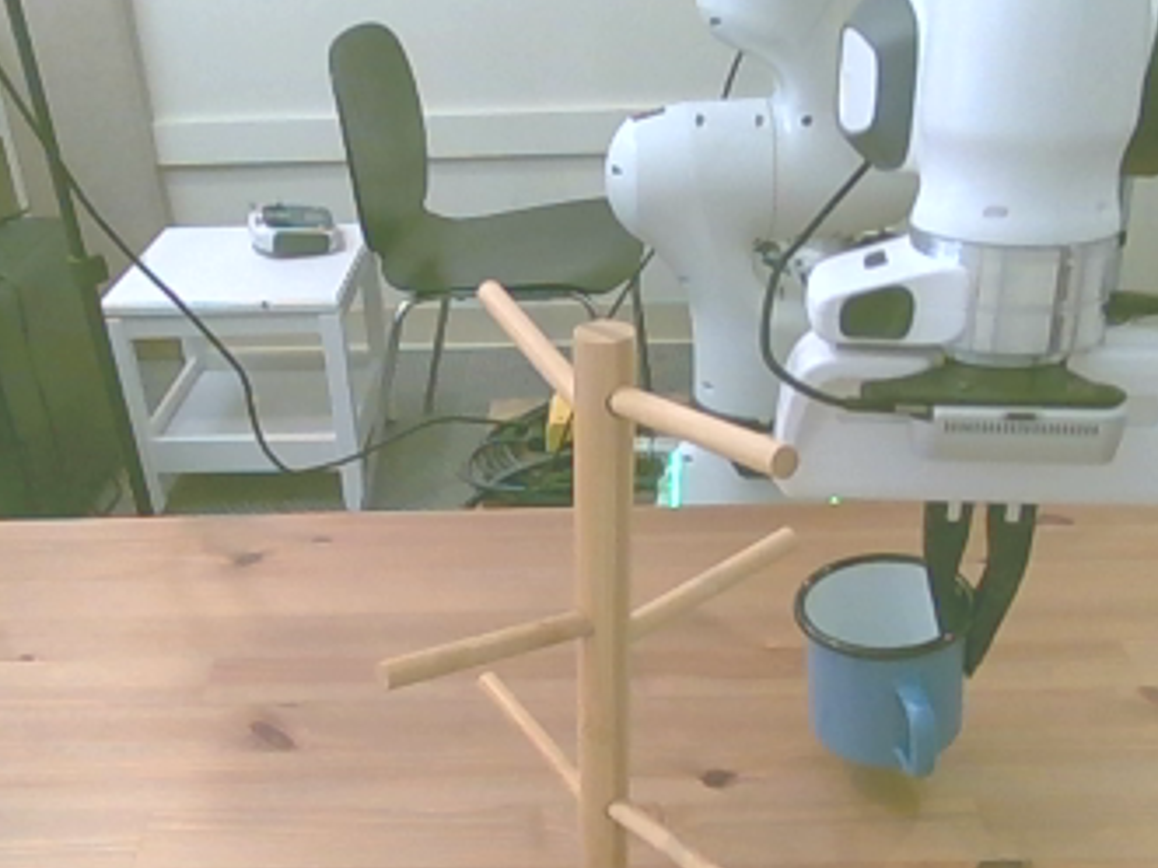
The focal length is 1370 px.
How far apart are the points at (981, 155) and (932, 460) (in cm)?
14.1
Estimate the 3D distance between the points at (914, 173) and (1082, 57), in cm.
9.3
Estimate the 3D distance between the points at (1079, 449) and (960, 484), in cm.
5.4
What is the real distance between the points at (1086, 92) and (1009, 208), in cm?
5.0
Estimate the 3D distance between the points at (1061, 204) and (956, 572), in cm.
18.5
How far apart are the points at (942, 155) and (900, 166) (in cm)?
4.7
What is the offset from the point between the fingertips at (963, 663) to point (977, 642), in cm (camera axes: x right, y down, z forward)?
0.1, -1.1, -1.9
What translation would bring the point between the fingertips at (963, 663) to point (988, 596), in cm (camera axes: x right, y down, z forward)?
0.3, -3.4, -3.2
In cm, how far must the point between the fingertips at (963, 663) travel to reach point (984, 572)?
5.9
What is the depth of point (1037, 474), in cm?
63.2
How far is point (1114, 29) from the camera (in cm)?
52.5
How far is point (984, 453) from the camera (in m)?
0.631
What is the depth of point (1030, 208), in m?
0.556
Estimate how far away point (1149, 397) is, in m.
0.611
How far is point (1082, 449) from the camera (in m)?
0.624
